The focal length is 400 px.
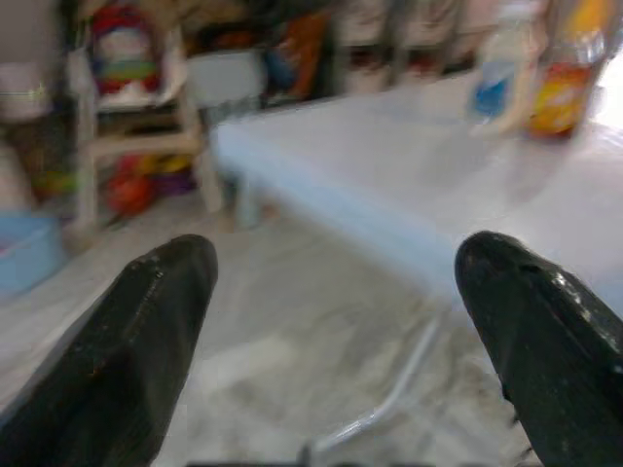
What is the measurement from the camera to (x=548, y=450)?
0.225ft

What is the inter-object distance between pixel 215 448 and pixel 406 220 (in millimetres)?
801

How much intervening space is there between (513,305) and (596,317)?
0.053 feet

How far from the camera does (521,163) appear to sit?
1.239 ft

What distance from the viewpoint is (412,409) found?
37.05 inches

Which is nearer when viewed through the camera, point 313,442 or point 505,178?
point 505,178

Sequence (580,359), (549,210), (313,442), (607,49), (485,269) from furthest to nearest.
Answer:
1. (313,442)
2. (607,49)
3. (549,210)
4. (485,269)
5. (580,359)

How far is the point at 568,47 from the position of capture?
38.7cm

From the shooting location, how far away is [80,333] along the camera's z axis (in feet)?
0.197

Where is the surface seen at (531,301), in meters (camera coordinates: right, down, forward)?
(0.038, 0.012, 0.070)

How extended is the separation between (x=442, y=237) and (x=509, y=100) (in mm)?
236

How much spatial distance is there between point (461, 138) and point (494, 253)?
391 millimetres

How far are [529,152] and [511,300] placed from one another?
38.3 cm

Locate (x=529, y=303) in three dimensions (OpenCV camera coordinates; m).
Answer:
(0.038, 0.012, 0.071)

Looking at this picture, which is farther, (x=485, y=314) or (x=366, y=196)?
(x=366, y=196)

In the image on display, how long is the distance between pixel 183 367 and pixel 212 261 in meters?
0.029

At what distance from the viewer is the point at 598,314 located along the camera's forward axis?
0.062 metres

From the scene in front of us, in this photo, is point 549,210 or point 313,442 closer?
point 549,210

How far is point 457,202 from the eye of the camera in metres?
0.320

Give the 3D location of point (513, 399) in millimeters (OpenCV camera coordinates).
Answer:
(39, 33, 79)

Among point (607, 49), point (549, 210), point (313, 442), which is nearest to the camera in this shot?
point (549, 210)

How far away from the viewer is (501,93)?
41.7cm

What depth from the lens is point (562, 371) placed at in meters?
0.063
